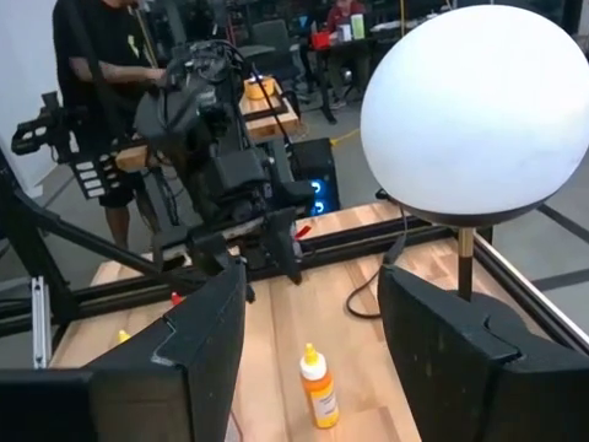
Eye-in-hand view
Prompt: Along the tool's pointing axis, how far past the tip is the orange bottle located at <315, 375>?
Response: 24.0 cm

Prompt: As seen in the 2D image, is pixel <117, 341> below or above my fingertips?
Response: below

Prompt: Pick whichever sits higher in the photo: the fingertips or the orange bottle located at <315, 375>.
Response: the fingertips

